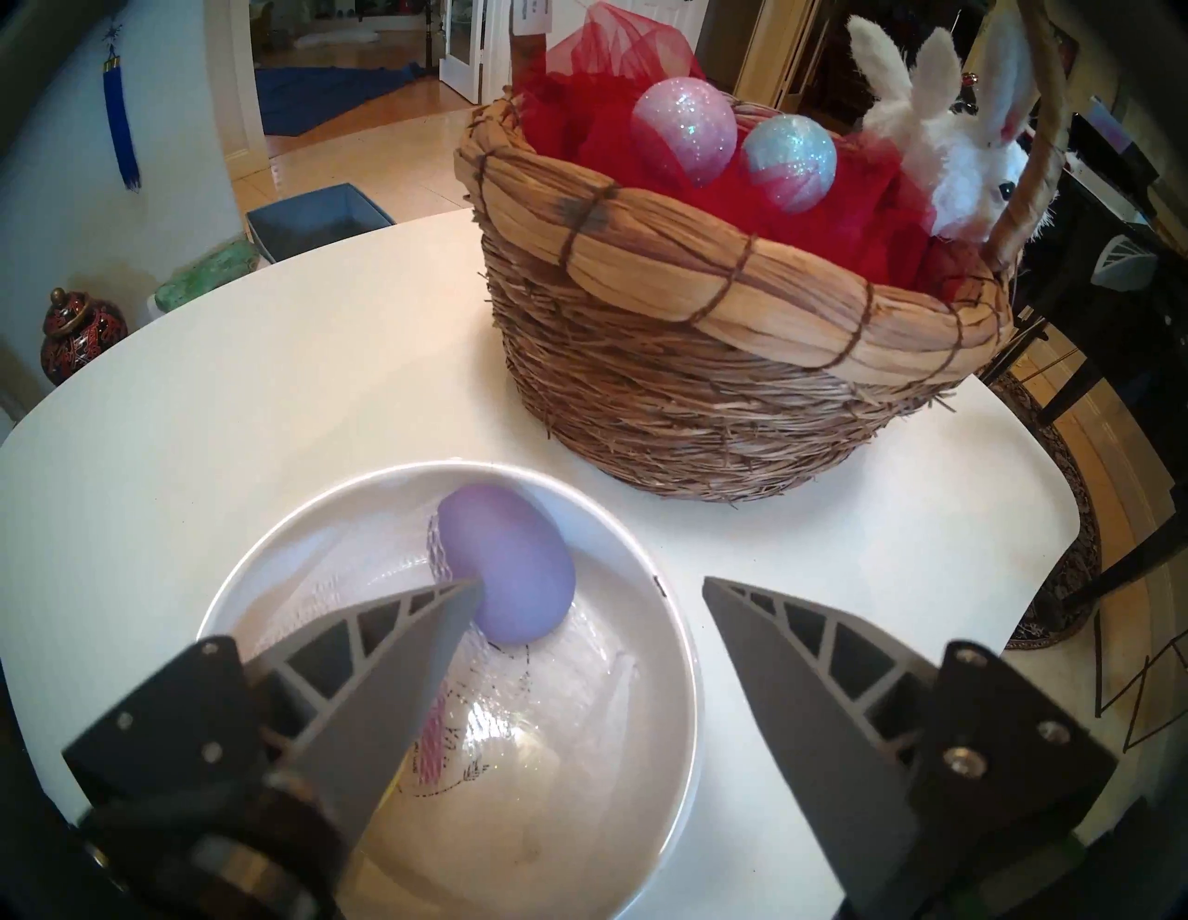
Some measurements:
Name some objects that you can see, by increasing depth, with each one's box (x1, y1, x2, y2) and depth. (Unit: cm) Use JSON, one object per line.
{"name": "purple egg", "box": [438, 484, 576, 645], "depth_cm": 13.1}
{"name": "brown wicker basket", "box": [455, 0, 1070, 501], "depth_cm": 13.4}
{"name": "glittery egg", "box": [631, 77, 737, 187], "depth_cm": 14.1}
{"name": "white bowl", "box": [199, 460, 702, 920], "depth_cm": 14.5}
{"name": "white plush bunny", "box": [847, 0, 1035, 242], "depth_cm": 14.7}
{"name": "glittery egg", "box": [742, 115, 837, 214], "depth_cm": 15.7}
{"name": "red tulle fabric", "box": [516, 3, 932, 288], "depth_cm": 17.8}
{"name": "blue storage bin", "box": [246, 183, 394, 263], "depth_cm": 116.3}
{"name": "blue rug", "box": [255, 62, 426, 136], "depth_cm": 246.2}

